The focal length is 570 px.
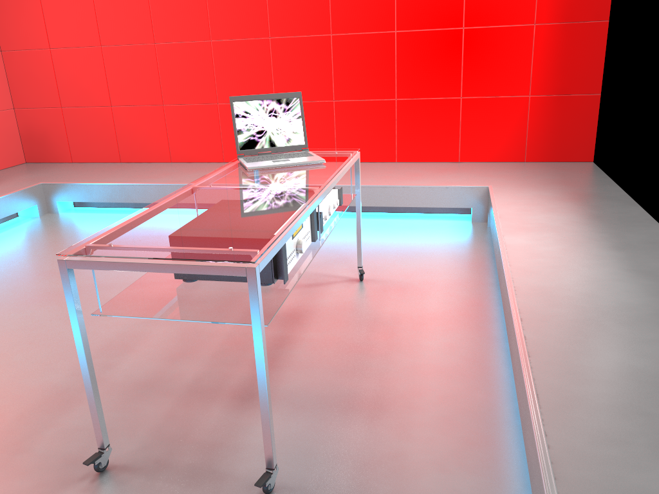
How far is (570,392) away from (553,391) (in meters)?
0.04

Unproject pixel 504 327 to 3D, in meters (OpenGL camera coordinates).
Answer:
(0.75, -0.35, -2.45)

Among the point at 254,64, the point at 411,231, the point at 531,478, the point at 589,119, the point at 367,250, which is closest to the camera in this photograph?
the point at 531,478

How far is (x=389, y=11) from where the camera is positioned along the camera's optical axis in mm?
4279

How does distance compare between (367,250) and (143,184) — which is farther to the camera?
(143,184)

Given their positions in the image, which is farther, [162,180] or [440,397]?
[162,180]

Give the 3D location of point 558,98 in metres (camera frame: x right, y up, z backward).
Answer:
(1.70, 1.10, -4.23)

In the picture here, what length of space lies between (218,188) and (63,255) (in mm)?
728

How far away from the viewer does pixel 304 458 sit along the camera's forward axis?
173 centimetres

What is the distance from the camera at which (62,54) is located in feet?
16.3

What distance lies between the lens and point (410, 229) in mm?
3773

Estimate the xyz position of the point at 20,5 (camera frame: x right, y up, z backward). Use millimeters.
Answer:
(-2640, 2067, -4882)

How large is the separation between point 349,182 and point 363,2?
4.62 ft

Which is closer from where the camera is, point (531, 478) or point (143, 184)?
point (531, 478)

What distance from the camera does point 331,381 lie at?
6.93ft

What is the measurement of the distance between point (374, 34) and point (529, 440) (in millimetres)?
3570

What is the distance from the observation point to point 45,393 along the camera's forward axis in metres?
2.12

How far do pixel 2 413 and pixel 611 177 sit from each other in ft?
12.1

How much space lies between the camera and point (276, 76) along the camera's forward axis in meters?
4.62

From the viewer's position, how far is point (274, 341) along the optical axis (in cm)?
242

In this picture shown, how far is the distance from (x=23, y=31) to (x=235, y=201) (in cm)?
420

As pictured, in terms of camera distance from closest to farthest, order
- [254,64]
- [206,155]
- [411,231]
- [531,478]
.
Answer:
1. [531,478]
2. [411,231]
3. [254,64]
4. [206,155]

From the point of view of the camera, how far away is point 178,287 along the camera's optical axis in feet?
5.87
